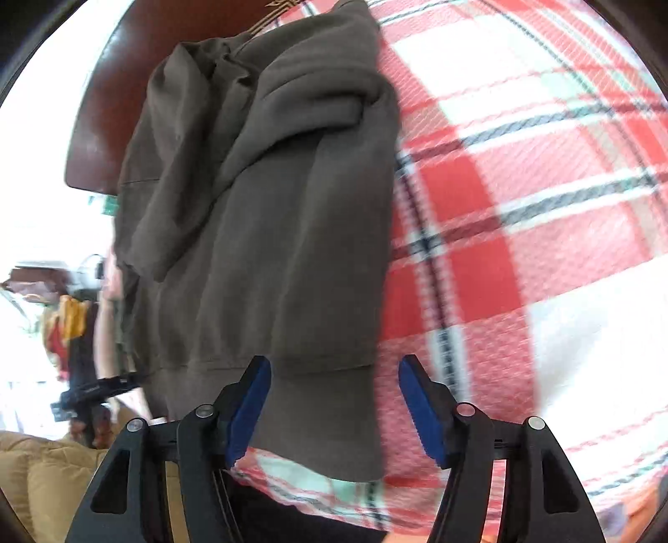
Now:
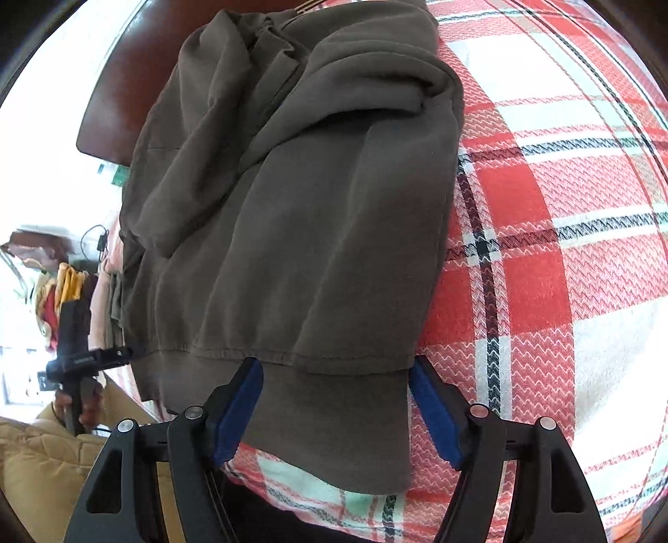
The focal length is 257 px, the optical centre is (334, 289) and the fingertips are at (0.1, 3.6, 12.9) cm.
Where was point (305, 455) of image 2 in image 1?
[293, 449]
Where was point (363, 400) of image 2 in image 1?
[334, 395]
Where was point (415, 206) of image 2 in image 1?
[359, 213]
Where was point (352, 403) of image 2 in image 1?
[324, 398]
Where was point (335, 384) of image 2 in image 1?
[307, 382]
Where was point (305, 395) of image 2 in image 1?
[283, 394]
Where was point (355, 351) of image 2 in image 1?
[319, 350]
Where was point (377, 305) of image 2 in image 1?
[334, 306]
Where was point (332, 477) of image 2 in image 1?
[317, 466]
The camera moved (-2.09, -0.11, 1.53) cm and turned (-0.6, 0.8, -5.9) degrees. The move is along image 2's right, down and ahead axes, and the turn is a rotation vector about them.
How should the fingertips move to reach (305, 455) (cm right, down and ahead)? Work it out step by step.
Same point in image 1: (293, 449)
Lens distortion: too large to triangulate
Depth by eye ≈ 12.2 cm
Right of the camera ≈ -1.6 cm
Down from the camera ≈ 9.3 cm
From the fingertips = (right, down, depth) - fingertips = (-1.6, 9.3, 12.2) - (0.1, 3.6, 12.9) = (-1.7, 5.7, -0.7) cm
Between the fingers? no
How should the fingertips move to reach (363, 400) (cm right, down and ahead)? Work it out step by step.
Same point in image 1: (334, 395)
Lens distortion: small
With the camera's turn undone = (334, 395) rotated by (0.6, -0.8, 5.9) degrees = (320, 391)
Parallax in x = 320 - 363 = -43 px
Pixels from centre = 320 - 334 = -14 px
Depth = (focal length * move right - pixels from centre * move ahead) / parallax = (257 * (-2.09) - (-14) * 1.53) / (-43) = (-537.13 - (-21.42)) / (-43) = -515.71 / (-43) = 12.0 cm
Right of the camera ≈ 1.5 cm
Down from the camera ≈ 5.6 cm
From the fingertips = (right, down, depth) - fingertips = (1.5, 5.6, 12.0) - (0.1, 3.6, 12.9) = (1.4, 2.0, -0.9) cm
Between the fingers? maybe
